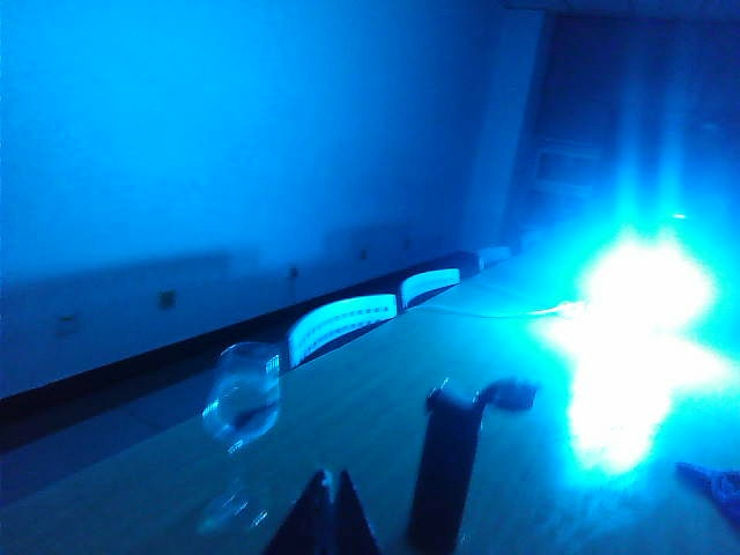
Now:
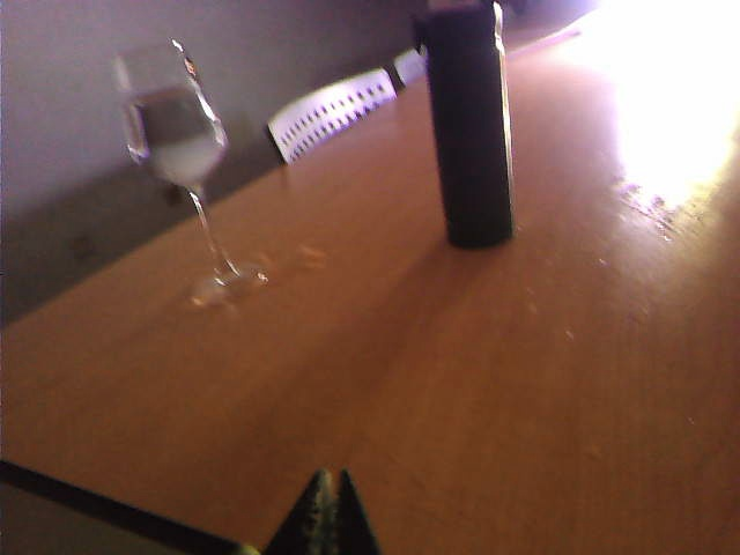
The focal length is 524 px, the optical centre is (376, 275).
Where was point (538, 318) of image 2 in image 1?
out of view
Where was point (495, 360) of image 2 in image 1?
out of view
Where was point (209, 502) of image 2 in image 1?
out of view
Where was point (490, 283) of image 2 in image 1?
out of view
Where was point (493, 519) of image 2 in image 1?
out of view
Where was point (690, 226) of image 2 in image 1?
out of view
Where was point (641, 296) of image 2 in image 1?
out of view
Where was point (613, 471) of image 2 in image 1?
out of view
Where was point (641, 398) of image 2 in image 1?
out of view
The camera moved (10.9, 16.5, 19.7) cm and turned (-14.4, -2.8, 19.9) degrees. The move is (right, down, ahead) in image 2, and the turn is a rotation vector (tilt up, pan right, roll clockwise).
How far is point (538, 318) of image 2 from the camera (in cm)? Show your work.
Same point in image 1: out of view, so can't triangulate
Estimated depth ~ 37.4 cm
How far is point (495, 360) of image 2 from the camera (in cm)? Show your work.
Same point in image 1: out of view, so can't triangulate
Estimated depth ~ 34.7 cm
